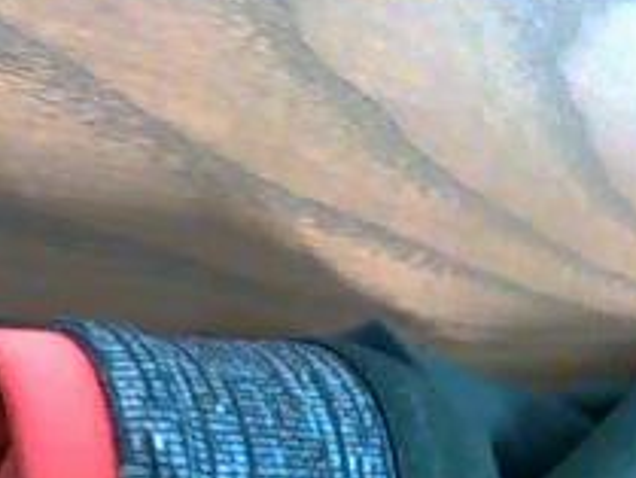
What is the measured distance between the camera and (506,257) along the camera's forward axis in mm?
214

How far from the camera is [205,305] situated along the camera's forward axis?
0.438ft

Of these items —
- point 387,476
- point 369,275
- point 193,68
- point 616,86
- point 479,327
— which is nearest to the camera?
point 387,476

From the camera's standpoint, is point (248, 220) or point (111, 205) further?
point (248, 220)

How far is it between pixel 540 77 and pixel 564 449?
3.05 inches

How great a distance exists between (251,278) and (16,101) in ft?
0.16

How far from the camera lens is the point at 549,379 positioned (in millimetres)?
236

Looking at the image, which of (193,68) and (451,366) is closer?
(193,68)

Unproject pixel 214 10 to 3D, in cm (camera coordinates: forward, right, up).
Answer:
(13.5, -1.4, 3.0)

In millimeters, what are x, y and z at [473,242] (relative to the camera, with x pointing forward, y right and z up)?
(202, 28, -1)

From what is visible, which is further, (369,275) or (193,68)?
(369,275)

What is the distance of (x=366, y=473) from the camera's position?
10.2cm

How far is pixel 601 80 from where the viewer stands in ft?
0.83

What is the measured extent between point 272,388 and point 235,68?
2.17 inches

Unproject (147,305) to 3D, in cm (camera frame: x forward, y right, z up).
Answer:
(12.4, -2.2, -0.8)

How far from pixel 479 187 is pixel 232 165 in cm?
7.6

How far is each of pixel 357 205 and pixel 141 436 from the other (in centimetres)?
9.0

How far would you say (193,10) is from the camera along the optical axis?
13.1 cm

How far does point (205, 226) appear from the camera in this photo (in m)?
0.13

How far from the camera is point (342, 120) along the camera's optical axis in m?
0.16

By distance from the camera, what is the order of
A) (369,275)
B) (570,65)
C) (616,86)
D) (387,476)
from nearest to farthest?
(387,476) → (369,275) → (570,65) → (616,86)

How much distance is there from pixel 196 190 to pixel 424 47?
0.07 metres

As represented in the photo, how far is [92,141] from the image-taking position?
0.381ft
